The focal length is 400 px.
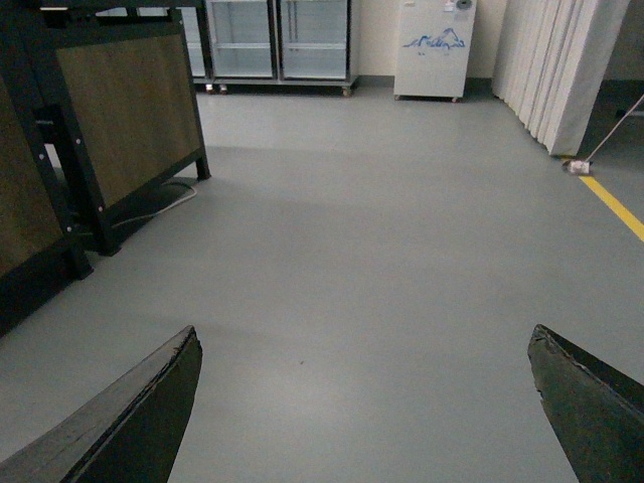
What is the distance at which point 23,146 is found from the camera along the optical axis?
91.9 centimetres

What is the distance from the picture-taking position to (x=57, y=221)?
40.66 inches

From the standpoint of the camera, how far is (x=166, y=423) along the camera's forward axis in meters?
0.082

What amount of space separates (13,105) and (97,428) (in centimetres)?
110.7

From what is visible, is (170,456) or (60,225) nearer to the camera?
(170,456)

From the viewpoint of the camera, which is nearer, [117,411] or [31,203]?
[117,411]

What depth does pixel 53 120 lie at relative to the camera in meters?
1.015

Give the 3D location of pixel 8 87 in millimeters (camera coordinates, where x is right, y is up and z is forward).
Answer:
(-692, 351, 875)

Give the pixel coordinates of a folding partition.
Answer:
[564, 70]

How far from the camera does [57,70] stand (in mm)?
984

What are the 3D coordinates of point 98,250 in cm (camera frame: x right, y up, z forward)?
(-70.3, -1.1, 124.7)

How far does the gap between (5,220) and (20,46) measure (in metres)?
0.392

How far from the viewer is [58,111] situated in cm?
100.2

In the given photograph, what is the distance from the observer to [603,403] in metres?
0.075

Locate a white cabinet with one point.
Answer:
[433, 45]

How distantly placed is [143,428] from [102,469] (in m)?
0.011

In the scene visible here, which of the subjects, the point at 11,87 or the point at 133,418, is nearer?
the point at 133,418

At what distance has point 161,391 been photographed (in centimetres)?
7.9

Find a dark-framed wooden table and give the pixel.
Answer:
(122,121)

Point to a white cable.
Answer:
[184, 198]
